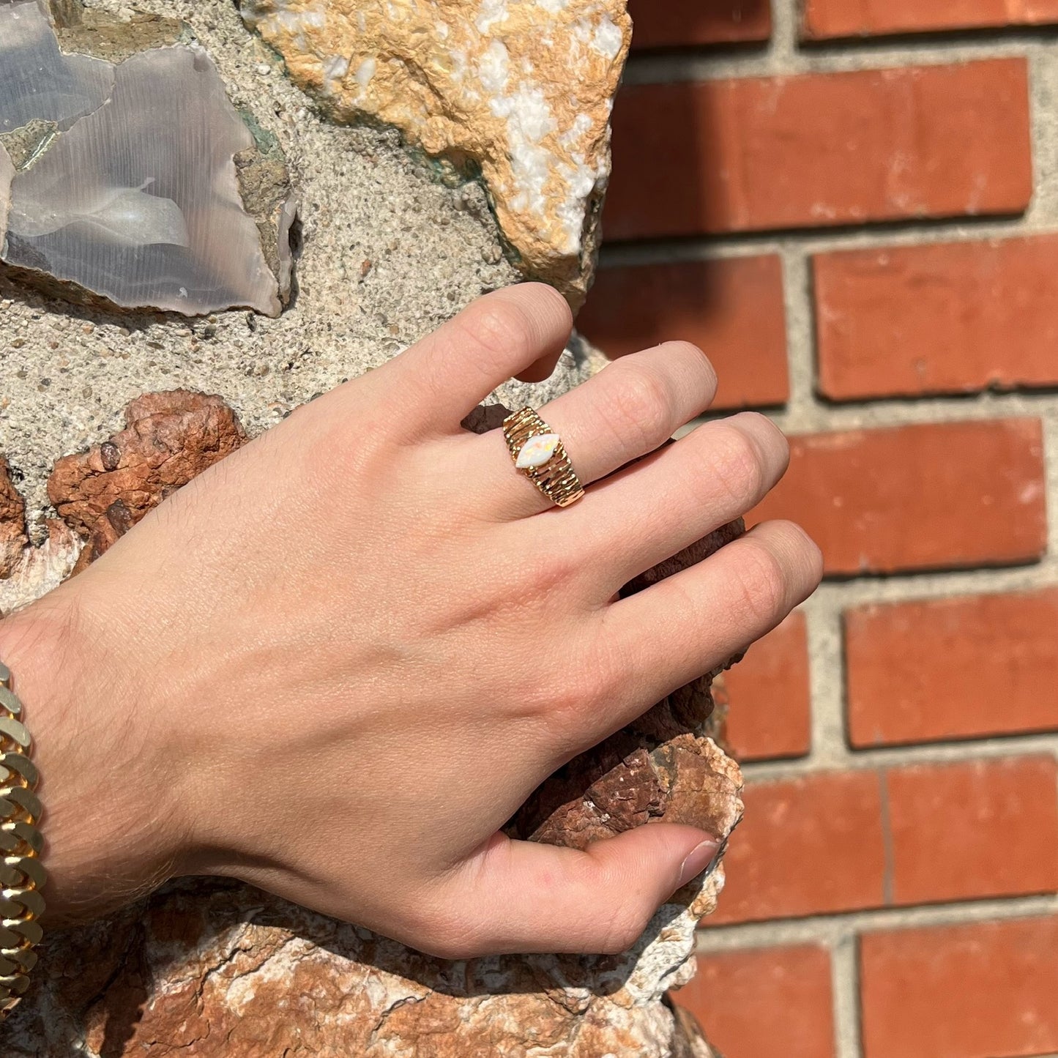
### From the camera's viewpoint, is the point at column 846, row 258 closer in than the brown rock at pixel column 143, row 463?
no

### Next, the distance between the brown rock at pixel column 143, row 463 and the point at column 438, row 431. I need it in cm. Reply in plain English.
Estimated: 8.0cm.

### Camera distance of the point at column 751, row 399, in cm? Reply in plain English.
58.2cm or so.

### Is the point at column 438, row 431 less than 50cm from the camera?
yes

### Quick sanity check: the point at column 531, row 157 more than 30cm out from the camera?
yes

